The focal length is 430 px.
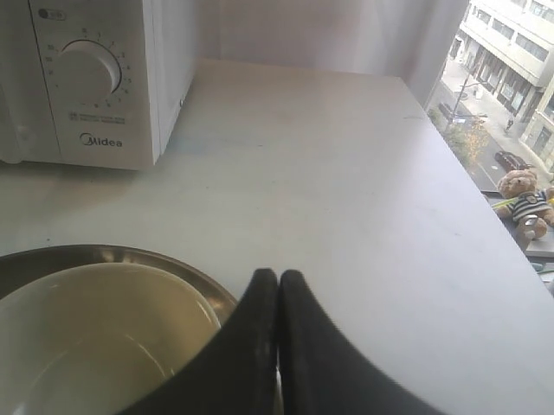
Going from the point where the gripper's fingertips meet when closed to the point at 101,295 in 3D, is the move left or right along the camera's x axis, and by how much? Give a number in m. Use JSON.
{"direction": "left", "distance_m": 0.099}

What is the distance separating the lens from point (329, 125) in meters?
0.547

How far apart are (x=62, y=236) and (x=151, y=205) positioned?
0.074m

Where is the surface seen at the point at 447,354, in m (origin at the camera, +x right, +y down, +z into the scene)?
(0.113, 0.108, 0.284)

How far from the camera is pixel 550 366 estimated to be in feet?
0.930

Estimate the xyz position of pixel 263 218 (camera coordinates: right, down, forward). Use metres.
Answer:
(-0.011, 0.025, 0.379)

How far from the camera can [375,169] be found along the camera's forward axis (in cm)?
47.1

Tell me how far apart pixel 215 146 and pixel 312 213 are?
0.146m

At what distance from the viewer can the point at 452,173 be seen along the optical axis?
0.479 meters

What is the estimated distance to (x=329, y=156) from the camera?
0.483 m

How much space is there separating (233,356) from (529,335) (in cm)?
30.4

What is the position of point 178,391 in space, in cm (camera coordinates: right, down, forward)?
(-1.4, 2.9, 6.3)

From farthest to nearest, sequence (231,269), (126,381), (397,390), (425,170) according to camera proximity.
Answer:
(425,170)
(231,269)
(126,381)
(397,390)

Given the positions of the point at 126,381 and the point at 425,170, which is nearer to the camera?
the point at 126,381

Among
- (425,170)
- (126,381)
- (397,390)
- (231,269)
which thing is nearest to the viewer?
(397,390)

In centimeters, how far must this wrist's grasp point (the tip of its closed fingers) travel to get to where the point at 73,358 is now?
17.2

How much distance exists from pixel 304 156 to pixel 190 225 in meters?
0.169

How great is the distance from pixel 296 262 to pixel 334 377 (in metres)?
0.270

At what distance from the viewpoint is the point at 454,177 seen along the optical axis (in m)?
0.473

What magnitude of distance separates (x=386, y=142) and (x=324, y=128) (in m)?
0.079

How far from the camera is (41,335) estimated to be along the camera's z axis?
231 millimetres

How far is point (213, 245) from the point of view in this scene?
34.2 cm

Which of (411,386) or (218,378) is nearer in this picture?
(218,378)

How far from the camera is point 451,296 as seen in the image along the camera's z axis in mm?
325

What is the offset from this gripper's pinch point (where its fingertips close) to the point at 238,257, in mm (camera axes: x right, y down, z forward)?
(-29, 21, 215)

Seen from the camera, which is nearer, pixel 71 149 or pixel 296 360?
pixel 296 360

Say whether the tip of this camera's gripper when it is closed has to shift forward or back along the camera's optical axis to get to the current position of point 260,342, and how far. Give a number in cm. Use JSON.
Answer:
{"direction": "back", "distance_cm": 4.0}
